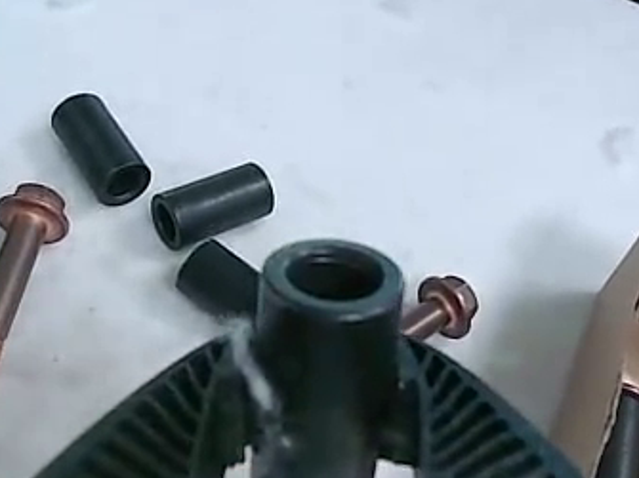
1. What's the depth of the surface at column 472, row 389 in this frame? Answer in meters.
The camera is 0.116 m from the surface at column 472, row 389.
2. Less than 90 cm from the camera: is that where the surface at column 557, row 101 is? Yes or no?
Yes
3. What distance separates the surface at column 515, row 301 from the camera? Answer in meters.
Somewhere near 0.285 m.
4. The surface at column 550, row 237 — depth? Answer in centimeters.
Close to 31.0 cm.
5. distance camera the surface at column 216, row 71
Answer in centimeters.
Looks like 32.8 cm.
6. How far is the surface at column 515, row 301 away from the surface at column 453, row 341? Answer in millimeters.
Estimated: 32 mm.
